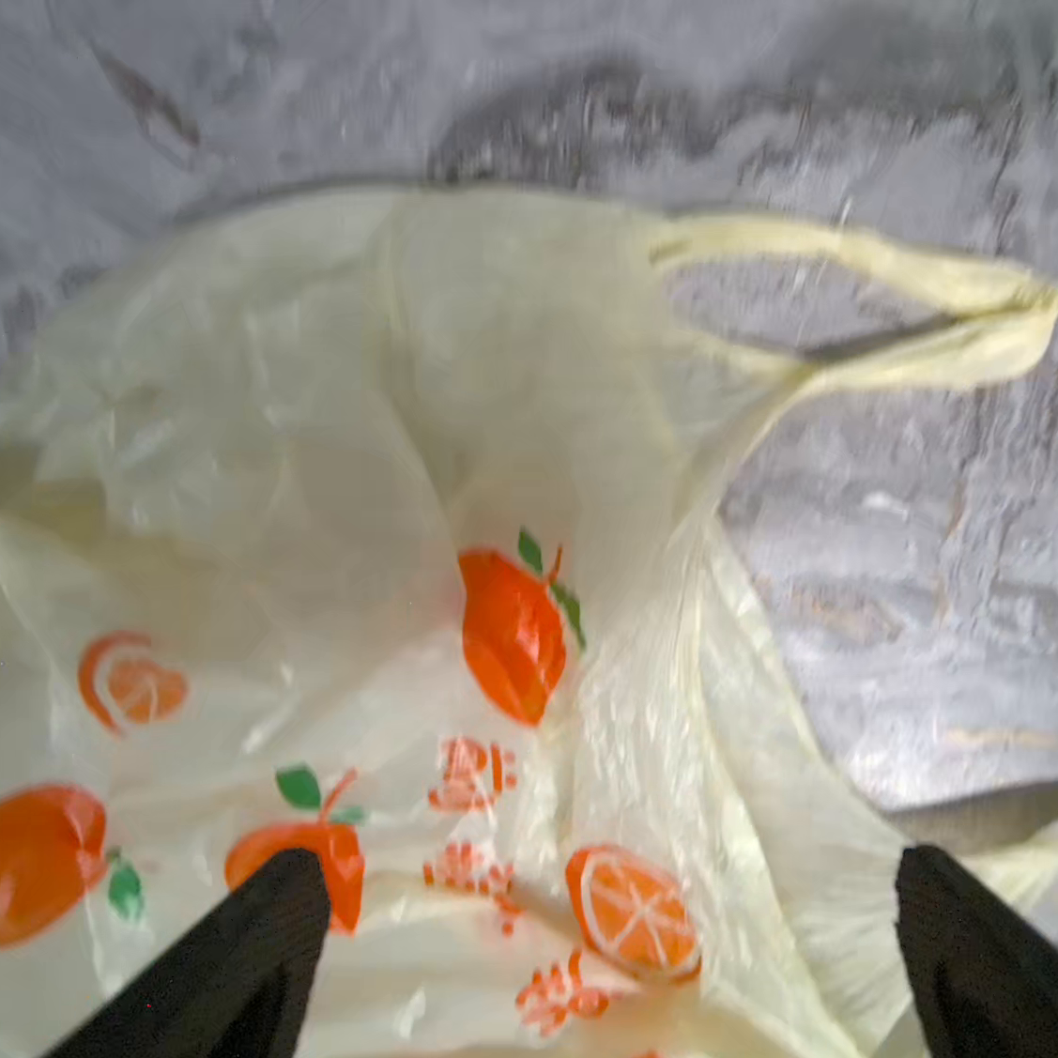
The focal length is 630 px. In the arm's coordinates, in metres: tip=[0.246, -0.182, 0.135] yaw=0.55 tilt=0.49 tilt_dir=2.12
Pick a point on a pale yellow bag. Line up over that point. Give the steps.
Pale yellow bag: at (276, 467)
Spot straight below the gripper: (619, 705)
Error right in the picture ≈ -0.107 m
Error up in the picture ≈ 0.073 m
Picture right, in the arm's axes = (cos(yaw), sin(yaw)) = (cos(0.55), sin(0.55)) = (0.853, 0.523)
Picture up, in the arm's axes = (-sin(yaw), cos(yaw)) = (-0.523, 0.853)
Move = error right · picture right + error up · picture up = -0.107 · (0.853, 0.523) + 0.073 · (-0.523, 0.853) = (-0.129, 0.006) m
New position = tip + move = (0.246, -0.182) + (-0.129, 0.006) = (0.117, -0.176) m
Length of the move = √((-0.129)² + 0.006²) = 0.129 m
Lined up already (within 0.02 m)? 0.129 ≥ 0.02, so no
